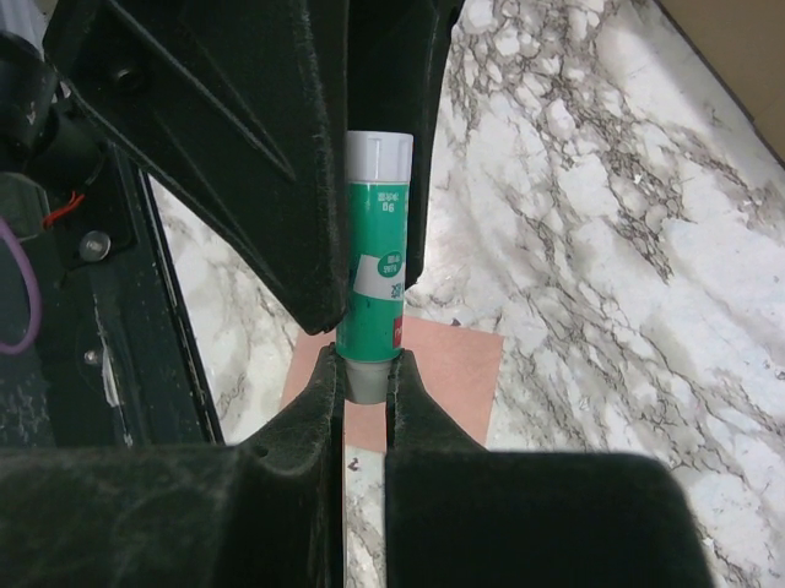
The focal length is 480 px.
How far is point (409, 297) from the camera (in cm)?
39.9
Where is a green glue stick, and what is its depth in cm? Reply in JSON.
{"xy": [377, 156], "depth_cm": 11.5}
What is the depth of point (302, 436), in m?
0.082
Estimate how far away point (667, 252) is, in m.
0.383
